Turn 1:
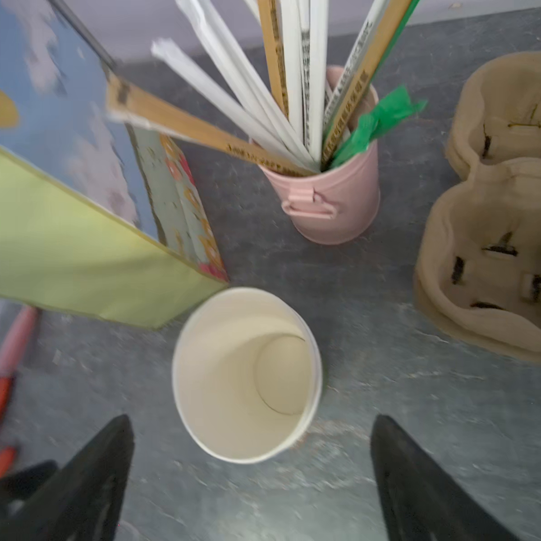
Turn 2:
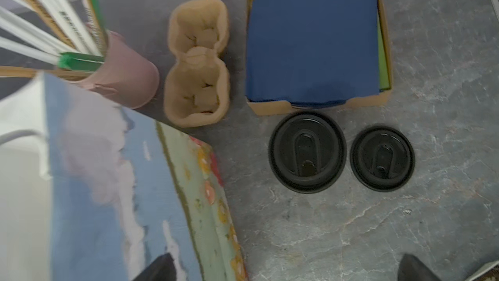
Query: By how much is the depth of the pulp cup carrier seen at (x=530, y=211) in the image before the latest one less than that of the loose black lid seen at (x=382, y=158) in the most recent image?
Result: 0.169 m
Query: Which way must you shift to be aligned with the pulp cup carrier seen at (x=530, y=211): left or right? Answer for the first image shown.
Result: right
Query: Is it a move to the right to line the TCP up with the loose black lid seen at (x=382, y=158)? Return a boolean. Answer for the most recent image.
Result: true
